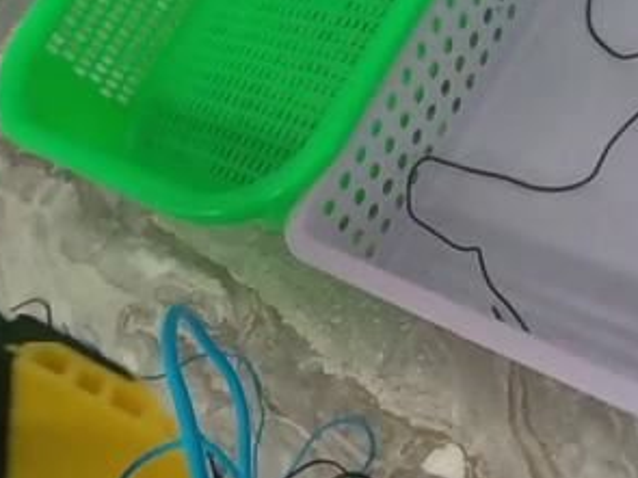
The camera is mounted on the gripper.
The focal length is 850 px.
The distance from the camera to the surface at (40, 145) is 46.4 cm.
The distance from the camera to the surface at (120, 422) is 22.4 cm.
The distance from the camera to the surface at (236, 210) is 38.0 cm.
The distance from the camera to the surface at (238, 334) is 46.8 cm.
